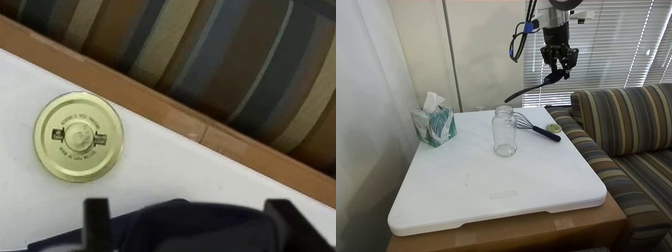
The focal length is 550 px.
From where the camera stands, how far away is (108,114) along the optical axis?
0.412 meters

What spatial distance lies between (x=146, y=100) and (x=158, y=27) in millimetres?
68

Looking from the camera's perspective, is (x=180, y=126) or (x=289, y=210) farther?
(x=180, y=126)

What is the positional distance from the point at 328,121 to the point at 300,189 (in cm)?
7.0

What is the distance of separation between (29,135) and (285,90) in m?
0.224

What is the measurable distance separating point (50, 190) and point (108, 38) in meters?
0.150

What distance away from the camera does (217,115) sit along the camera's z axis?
1.656 ft

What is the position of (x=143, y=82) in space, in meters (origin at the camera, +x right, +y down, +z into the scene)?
(-0.023, -0.039, 0.501)

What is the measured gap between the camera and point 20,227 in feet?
1.318

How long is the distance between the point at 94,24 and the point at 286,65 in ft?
0.549

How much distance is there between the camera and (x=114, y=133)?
1.350ft

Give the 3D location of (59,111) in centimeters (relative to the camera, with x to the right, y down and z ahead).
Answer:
(-8.0, -1.0, 40.3)

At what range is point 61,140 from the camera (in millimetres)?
402

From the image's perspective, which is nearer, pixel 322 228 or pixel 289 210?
pixel 289 210

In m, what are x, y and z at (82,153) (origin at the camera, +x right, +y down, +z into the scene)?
(-0.063, 0.020, 0.405)

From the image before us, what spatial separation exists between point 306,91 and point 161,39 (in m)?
0.131

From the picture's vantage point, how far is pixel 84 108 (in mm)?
409

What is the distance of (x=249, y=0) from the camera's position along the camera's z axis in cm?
50.1

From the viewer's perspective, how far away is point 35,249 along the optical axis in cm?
38.4

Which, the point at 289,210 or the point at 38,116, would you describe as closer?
the point at 289,210

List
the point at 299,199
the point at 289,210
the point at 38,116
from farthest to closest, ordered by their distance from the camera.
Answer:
the point at 299,199
the point at 38,116
the point at 289,210

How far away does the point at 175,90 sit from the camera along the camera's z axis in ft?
1.638

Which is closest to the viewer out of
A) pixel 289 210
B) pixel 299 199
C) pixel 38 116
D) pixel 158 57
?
pixel 289 210
